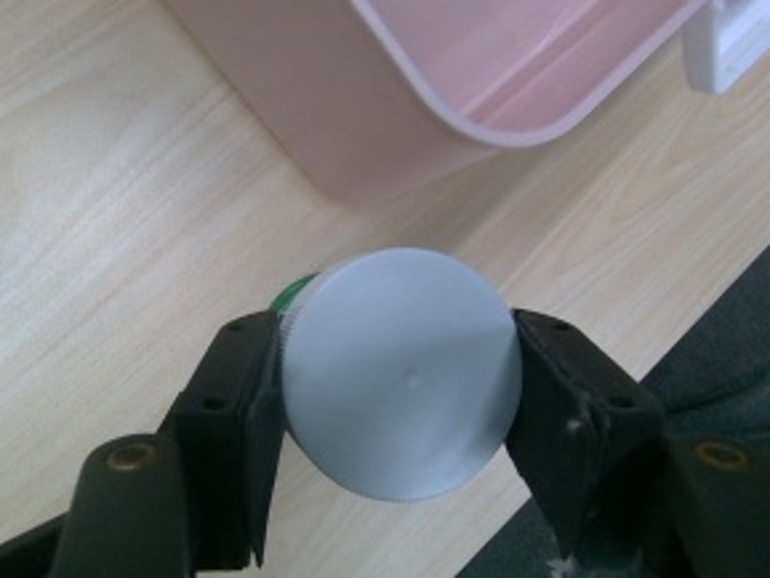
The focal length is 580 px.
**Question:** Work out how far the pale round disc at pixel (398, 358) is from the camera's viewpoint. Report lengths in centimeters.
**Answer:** 9.2cm

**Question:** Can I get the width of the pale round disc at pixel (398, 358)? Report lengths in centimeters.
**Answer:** 3.8cm

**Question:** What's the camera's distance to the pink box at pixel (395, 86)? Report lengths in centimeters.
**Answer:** 12.2cm

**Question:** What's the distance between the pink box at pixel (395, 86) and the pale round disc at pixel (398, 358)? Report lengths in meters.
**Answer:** 0.063m

